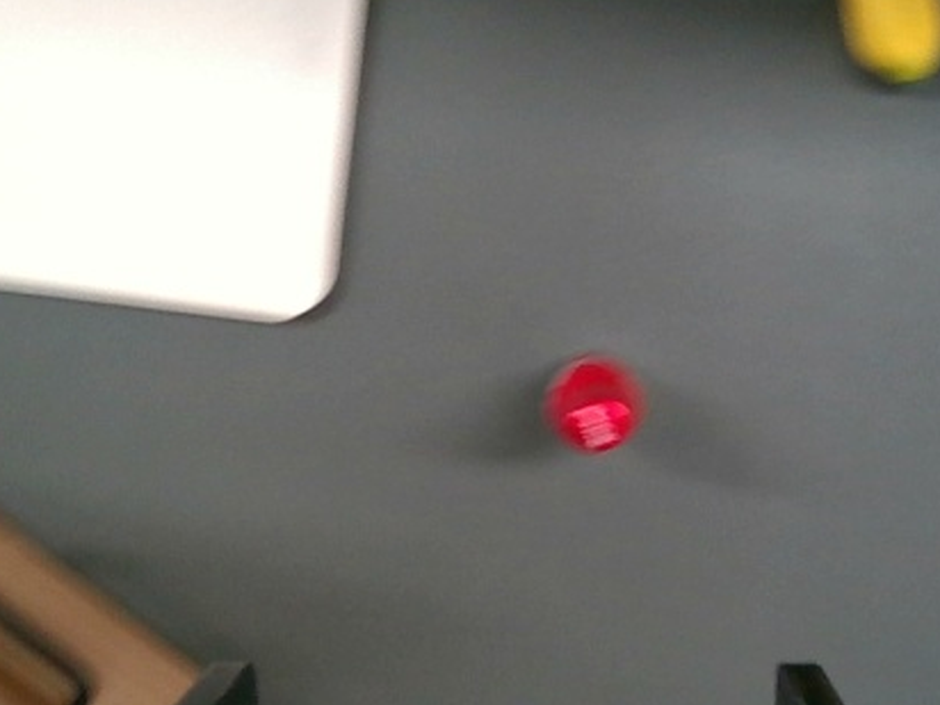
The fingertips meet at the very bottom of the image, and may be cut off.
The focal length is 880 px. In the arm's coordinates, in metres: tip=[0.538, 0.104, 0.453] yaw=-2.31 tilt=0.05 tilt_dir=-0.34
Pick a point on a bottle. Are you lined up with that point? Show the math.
Bottle: pixel (596, 407)
Spot straight below the gripper: (562, 409)
Gap right in the picture ≈ 0.021 m
Gap up in the picture ≈ 0.003 m
Picture right, in the arm's axes = (cos(yaw), sin(yaw)) = (cos(-2.31), sin(-2.31)) = (-0.674, -0.739)
Picture up, in the arm's axes = (-sin(yaw), cos(yaw)) = (0.739, -0.674)
Move = gap right × picture right + gap up × picture up = 0.021 × (-0.674, -0.739) + 0.003 × (0.739, -0.674) = (-0.012, -0.018) m
Target = tip + move = (0.538, 0.104) + (-0.012, -0.018) = (0.526, 0.086) m
Length of the move = √((-0.012)² + (-0.018)²) = 0.022 m
Lined up (within 0.02 m)? 0.022 ≥ 0.02, so no
